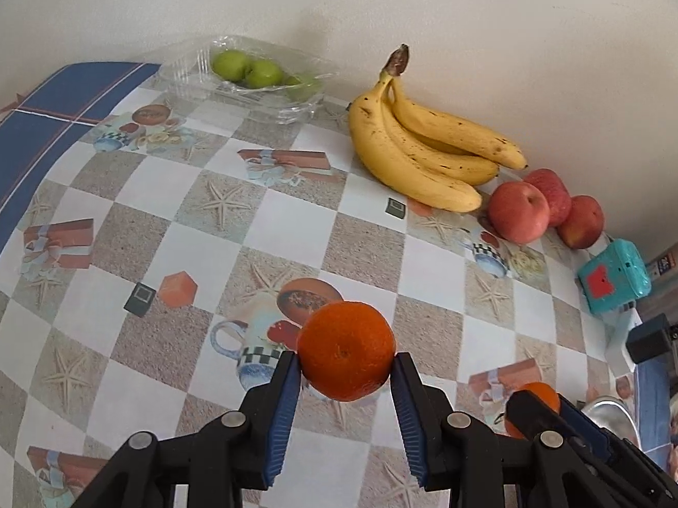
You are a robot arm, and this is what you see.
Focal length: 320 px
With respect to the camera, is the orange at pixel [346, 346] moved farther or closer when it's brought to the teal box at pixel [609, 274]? Farther.
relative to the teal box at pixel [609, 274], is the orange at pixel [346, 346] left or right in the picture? Left.
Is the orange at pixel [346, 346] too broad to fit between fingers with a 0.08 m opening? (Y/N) N.
